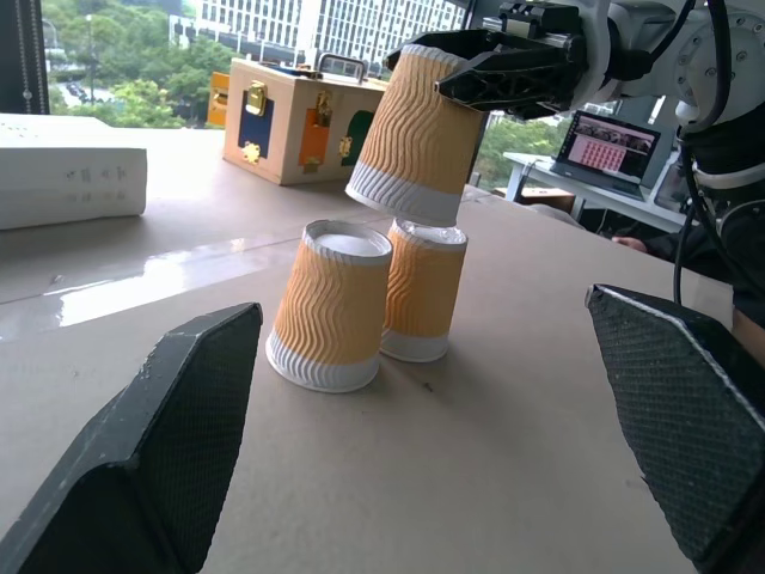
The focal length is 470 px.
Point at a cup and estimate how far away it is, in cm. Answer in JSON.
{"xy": [323, 346], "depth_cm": 27.2}
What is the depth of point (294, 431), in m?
0.248
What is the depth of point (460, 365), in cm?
34.0
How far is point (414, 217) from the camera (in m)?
0.283
